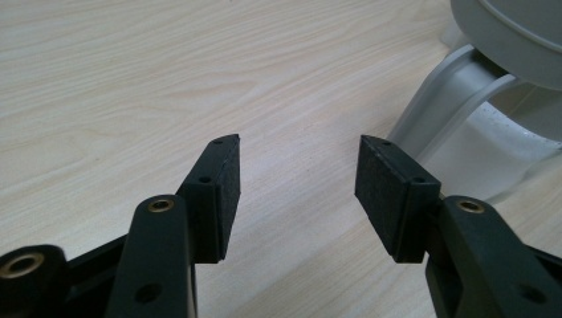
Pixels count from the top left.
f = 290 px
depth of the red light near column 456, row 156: Not in view
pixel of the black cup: No black cup visible
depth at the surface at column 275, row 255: 15.0 centimeters
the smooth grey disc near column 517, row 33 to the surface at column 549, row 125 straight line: 4.5 centimeters
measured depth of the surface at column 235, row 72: 23.1 centimeters
